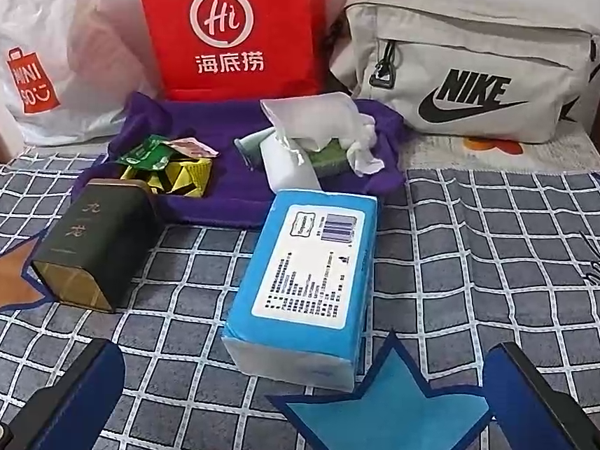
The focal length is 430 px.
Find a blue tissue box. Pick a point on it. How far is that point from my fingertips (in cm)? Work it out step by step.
Where the fingertips would meet: at (308, 339), depth ≈ 12.9 cm
Blue tissue box: at (297, 314), depth ≈ 28.5 cm
Forward = object depth − fingertip depth = 28.5 − 12.9 = 15.6 cm
Right of the fingertips ≈ -0.6 cm
Down from the fingertips ≈ 2.6 cm
Distance = √(forward² + right² + down²) = √(15.6² + (-0.6)² + 2.6²) = 15.8 cm
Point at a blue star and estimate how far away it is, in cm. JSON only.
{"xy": [391, 441], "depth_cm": 26.1}
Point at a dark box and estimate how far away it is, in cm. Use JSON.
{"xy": [91, 254], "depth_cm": 33.2}
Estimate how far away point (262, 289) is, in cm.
30.2
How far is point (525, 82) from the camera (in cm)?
47.2
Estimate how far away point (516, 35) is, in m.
0.460
